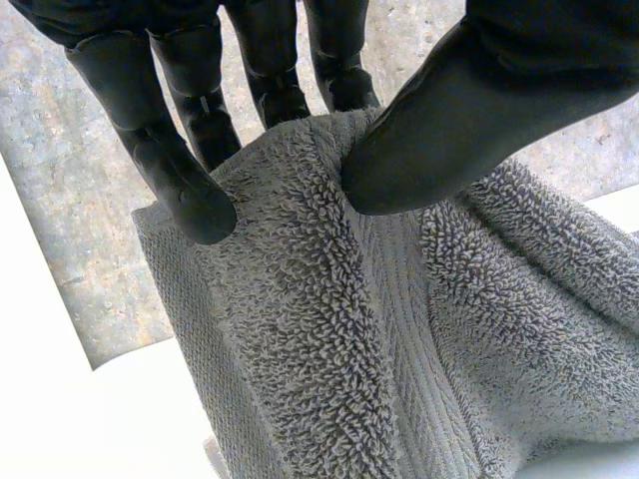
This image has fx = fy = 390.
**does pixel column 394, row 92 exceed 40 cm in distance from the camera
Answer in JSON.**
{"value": true}

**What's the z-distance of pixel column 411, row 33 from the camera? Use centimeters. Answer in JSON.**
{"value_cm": 64.2}

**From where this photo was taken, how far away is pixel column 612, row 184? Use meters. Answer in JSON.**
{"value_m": 0.757}

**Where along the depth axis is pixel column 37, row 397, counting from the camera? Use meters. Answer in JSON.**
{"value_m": 0.481}

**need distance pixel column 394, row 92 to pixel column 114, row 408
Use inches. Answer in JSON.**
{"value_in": 24.0}

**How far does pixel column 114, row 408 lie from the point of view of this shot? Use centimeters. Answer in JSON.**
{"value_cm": 45.5}

